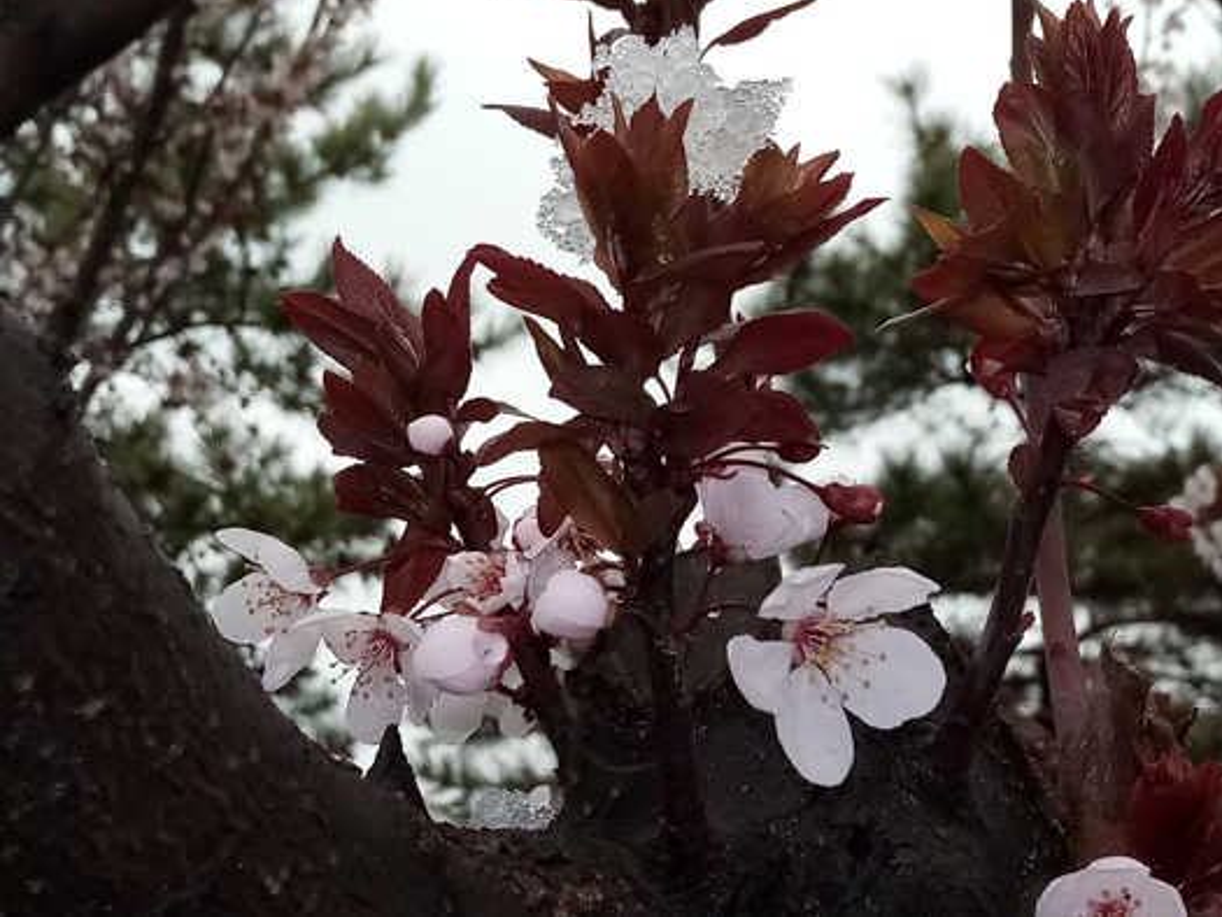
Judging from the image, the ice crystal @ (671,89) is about 3 cm long.
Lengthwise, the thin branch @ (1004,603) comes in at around 4 cm.
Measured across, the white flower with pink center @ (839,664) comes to 2 cm.
